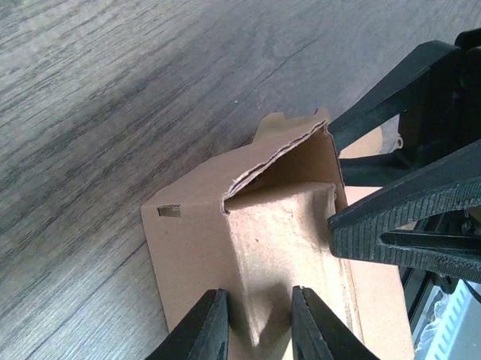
> tool tip to the box near <239, 226>, distance please
A) 55 millimetres
B) 27 millimetres
B) 27 millimetres
